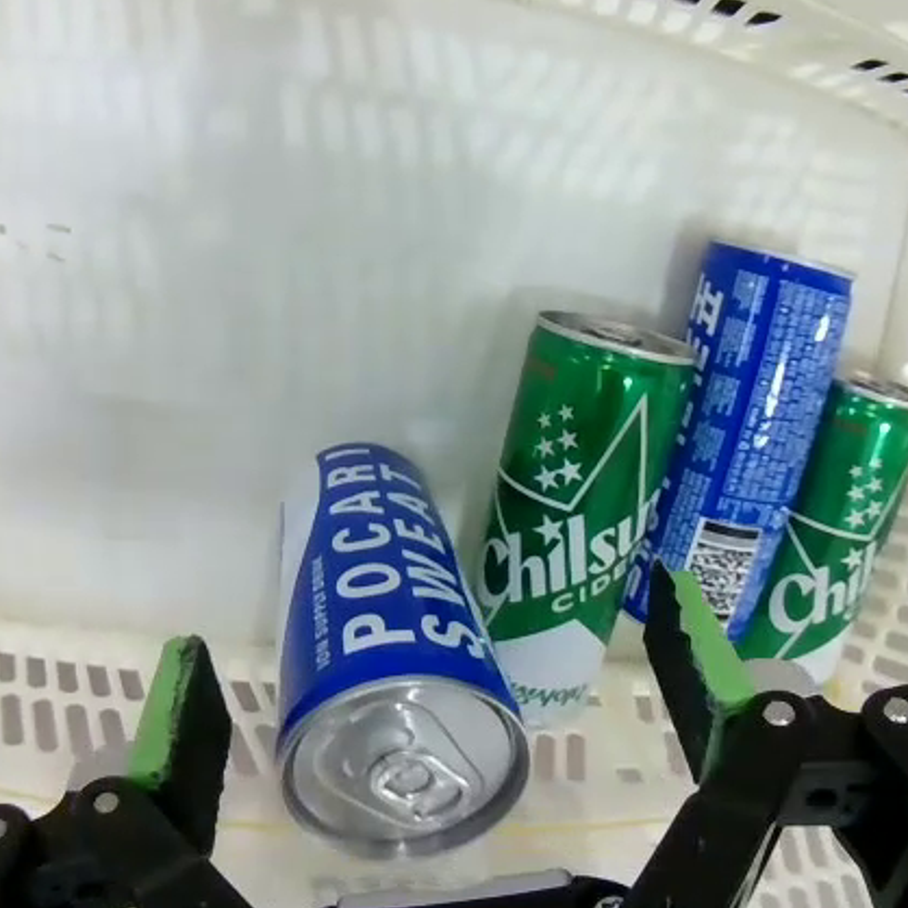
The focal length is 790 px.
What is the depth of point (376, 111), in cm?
23.1
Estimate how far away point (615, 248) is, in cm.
25.2
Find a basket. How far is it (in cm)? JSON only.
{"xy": [116, 192], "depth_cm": 22.9}
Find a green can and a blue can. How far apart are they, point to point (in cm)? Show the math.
Green can: pixel (602, 385), depth ≈ 21.5 cm
Blue can: pixel (767, 320), depth ≈ 21.7 cm
Gap across the image ≈ 5.7 cm
Depth gap = 21.7 − 21.5 = 0.2 cm
Total distance = √(gap across the image² + depth gap²) = √(5.7² + 0.2²) = 5.7 cm
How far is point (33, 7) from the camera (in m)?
0.207
